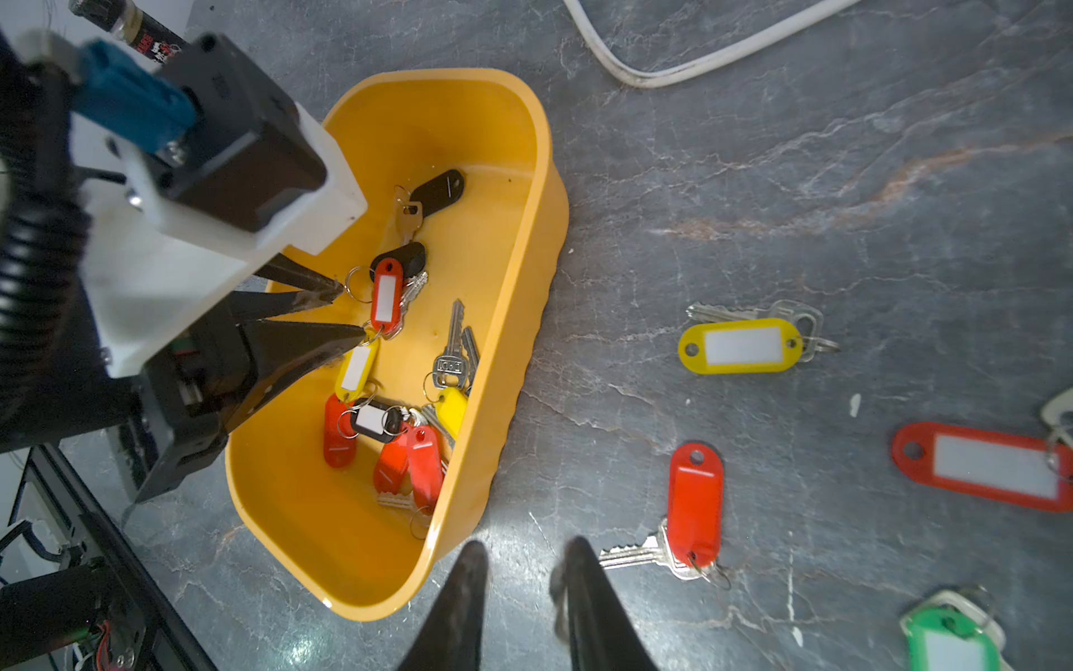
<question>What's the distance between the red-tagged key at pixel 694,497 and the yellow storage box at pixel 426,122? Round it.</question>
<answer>23 cm</answer>
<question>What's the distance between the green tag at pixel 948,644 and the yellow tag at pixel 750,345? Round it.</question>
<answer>11 cm</answer>
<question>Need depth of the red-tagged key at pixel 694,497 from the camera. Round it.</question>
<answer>17 cm</answer>
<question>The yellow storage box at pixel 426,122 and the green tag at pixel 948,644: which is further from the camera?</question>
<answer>The yellow storage box</answer>
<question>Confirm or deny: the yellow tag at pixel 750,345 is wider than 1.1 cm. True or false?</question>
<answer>True</answer>
